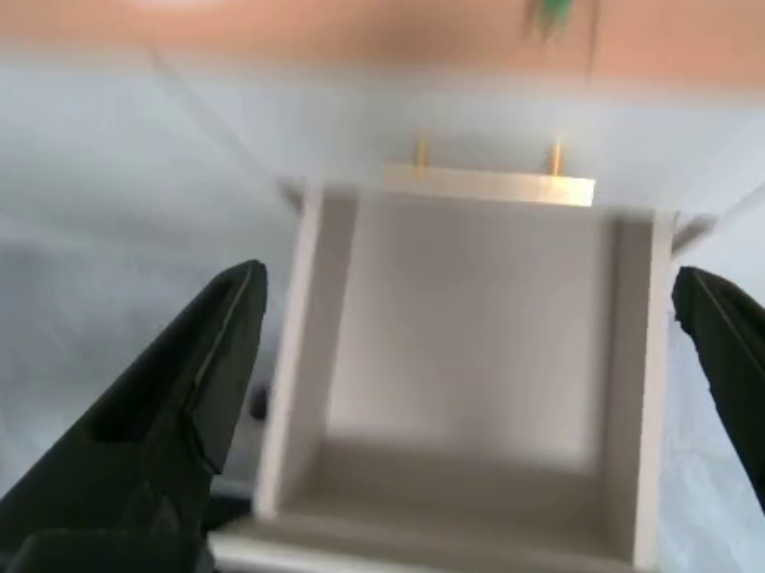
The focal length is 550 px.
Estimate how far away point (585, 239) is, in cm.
66.2
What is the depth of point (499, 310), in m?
0.658
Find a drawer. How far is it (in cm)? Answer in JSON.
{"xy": [460, 463], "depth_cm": 62.3}
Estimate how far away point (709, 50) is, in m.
0.264
